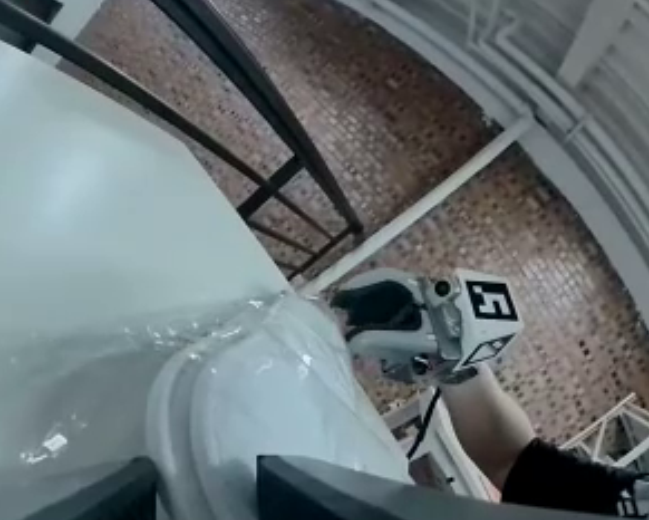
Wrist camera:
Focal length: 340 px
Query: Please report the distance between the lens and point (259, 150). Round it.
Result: 3.4 m.
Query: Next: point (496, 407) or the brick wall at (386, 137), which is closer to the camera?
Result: Point (496, 407).
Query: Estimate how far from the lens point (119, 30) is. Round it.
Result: 4.0 m.
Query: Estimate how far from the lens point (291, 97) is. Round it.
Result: 3.4 m.
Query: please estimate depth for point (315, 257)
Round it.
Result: 2.9 m.
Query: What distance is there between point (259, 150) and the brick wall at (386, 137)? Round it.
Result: 1.2 m.
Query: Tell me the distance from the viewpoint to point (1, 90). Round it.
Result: 0.2 m.
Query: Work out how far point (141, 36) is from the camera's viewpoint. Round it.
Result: 3.9 m.
